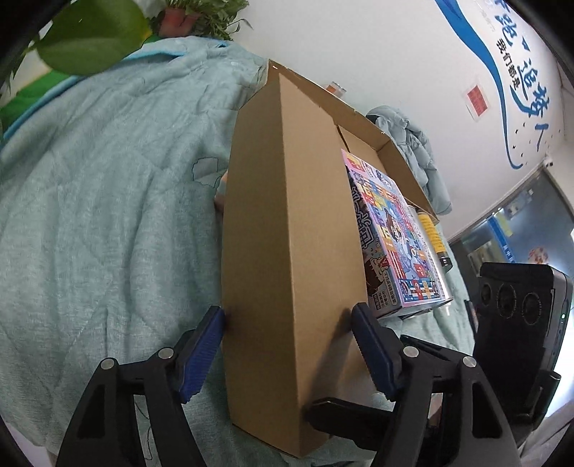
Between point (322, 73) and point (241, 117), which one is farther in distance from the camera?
point (322, 73)

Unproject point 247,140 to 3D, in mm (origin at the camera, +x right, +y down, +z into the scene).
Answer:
(-28, -77, 140)

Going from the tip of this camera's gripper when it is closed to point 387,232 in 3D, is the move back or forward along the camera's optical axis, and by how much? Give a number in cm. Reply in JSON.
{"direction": "forward", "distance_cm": 5.8}

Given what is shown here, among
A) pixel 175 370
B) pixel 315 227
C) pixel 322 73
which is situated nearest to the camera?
pixel 175 370

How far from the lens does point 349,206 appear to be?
0.478ft

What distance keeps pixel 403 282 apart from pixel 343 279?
0.081 m

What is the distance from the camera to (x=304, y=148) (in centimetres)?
13.0

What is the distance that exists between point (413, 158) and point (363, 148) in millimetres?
279

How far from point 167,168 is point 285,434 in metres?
0.217

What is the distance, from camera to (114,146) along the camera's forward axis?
0.147 meters

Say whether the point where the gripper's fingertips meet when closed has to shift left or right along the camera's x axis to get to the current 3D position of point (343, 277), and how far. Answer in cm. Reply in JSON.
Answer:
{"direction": "right", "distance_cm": 3.1}

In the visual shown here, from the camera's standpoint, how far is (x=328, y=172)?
0.460ft

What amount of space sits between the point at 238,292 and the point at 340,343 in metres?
0.059

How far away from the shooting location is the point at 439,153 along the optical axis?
1.193 metres

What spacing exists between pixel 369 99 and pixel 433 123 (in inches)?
19.31

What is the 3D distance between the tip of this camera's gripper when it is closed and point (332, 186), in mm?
82

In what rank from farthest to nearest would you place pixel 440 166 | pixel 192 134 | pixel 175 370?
pixel 440 166, pixel 192 134, pixel 175 370

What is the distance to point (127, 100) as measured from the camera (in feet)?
0.560

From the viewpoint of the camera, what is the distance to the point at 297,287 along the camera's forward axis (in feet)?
0.310

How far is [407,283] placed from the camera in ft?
0.550

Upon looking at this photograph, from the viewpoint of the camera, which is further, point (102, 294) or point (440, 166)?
point (440, 166)

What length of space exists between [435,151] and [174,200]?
166.2cm

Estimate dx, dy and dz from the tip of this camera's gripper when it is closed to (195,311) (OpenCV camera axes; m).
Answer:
(-0.059, 0.006, 0.001)

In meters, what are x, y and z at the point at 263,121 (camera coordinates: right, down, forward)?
(-0.016, -0.090, 0.136)

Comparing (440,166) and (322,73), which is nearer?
(322,73)

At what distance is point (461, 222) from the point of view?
1895mm

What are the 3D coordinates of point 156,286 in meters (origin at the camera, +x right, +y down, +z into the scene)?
(-0.084, 0.023, 0.123)
